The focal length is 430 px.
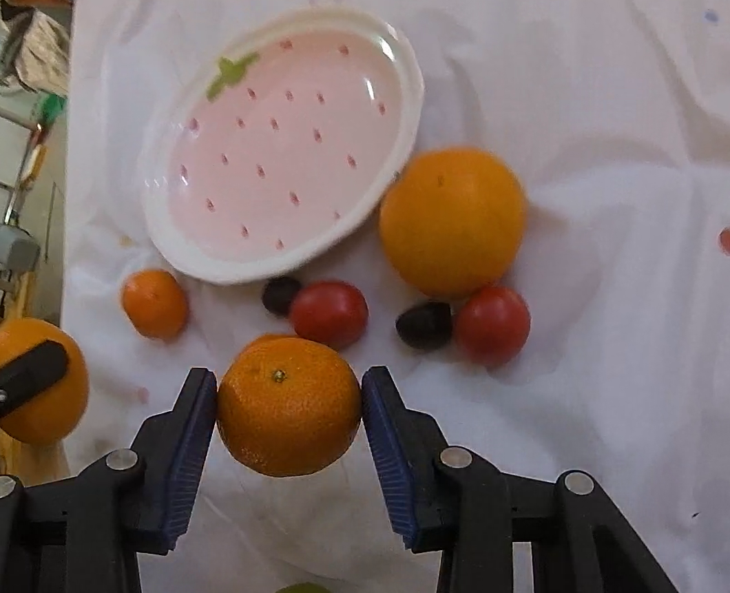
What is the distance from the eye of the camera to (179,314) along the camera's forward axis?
232 mm

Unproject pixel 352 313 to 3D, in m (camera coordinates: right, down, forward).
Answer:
(-0.006, 0.007, 0.186)

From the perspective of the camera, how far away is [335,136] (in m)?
0.241

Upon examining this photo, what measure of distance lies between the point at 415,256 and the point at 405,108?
0.090m

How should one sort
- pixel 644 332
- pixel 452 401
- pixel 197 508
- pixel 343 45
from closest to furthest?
pixel 644 332
pixel 452 401
pixel 197 508
pixel 343 45

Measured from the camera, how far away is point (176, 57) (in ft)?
1.062

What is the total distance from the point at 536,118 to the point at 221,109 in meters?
0.218

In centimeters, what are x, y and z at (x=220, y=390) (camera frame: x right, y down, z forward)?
(-4.0, 2.7, 11.3)

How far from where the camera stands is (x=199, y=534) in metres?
0.186

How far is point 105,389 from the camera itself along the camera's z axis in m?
0.243

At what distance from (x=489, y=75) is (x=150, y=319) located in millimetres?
232

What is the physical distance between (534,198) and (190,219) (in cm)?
20.6

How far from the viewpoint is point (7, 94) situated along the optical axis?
167.6 cm

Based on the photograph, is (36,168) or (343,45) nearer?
(343,45)

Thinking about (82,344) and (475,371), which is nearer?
(475,371)

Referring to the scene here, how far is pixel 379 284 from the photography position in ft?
0.660

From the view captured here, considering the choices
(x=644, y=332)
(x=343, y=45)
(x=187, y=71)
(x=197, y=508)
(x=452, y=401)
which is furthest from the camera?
(x=187, y=71)

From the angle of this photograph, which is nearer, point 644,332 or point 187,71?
point 644,332

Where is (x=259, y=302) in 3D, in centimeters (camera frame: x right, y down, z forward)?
(-5.7, 0.4, 22.5)

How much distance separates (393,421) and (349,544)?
0.097m

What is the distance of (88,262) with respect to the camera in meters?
0.281

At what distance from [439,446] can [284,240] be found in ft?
0.534

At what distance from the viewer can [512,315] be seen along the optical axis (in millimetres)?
149
